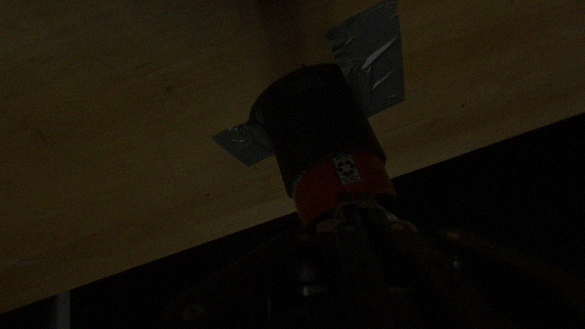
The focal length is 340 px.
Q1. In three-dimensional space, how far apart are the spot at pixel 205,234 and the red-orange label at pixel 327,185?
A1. Approximately 0.311 meters.

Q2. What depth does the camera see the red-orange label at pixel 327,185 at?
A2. Looks like 0.207 meters.

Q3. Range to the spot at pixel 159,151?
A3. That's 0.281 meters.

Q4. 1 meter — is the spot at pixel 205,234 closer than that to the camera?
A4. Yep

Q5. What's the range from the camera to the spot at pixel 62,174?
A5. Somewhere near 0.268 meters.

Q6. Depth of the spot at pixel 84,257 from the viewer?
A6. That's 0.424 meters.

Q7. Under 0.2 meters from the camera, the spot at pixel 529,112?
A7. Nope

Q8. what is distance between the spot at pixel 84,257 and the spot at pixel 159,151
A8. The distance is about 0.244 meters.

